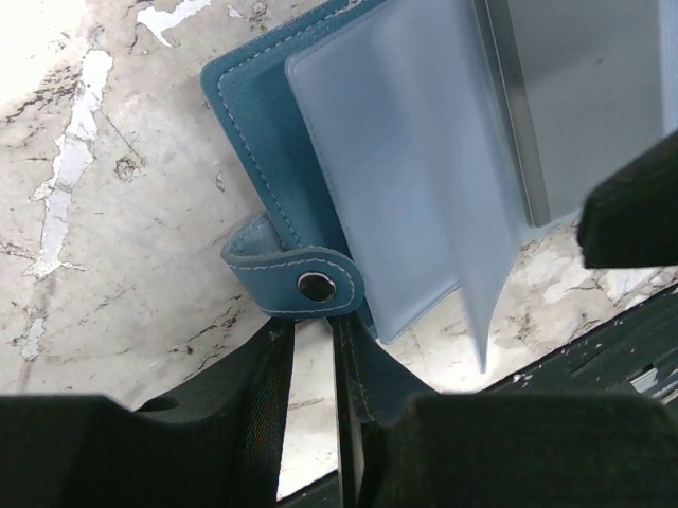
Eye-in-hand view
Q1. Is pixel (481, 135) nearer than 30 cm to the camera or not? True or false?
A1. true

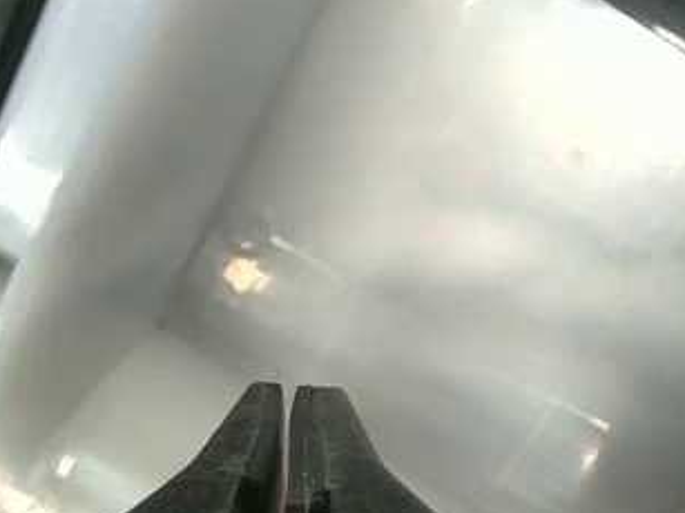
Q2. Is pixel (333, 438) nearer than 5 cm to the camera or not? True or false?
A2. false

